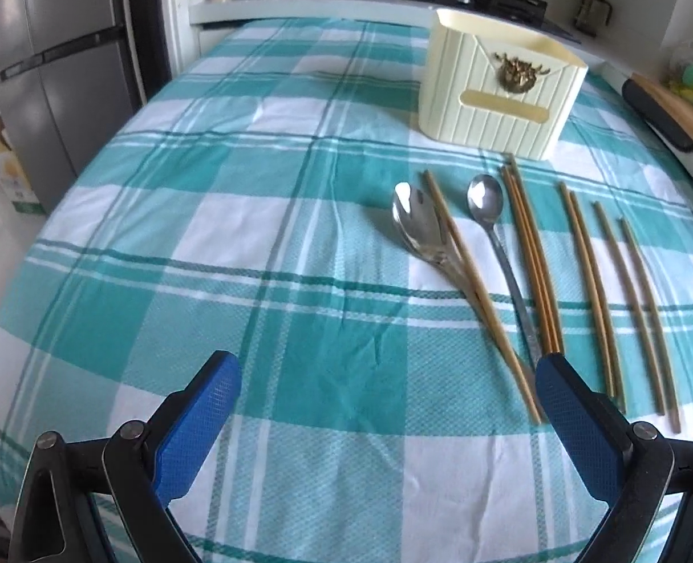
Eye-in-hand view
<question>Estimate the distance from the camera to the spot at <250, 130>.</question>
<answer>Approx. 0.339m</answer>
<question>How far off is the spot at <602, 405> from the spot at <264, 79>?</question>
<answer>Approx. 0.500m</answer>
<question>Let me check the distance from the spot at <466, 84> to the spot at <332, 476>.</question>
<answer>Approx. 0.332m</answer>
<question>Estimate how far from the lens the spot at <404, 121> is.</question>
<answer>Approx. 0.359m</answer>
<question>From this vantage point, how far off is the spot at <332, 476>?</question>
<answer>Approx. 0.162m</answer>
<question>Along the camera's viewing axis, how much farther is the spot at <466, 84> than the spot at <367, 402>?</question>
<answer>Approx. 0.095m</answer>
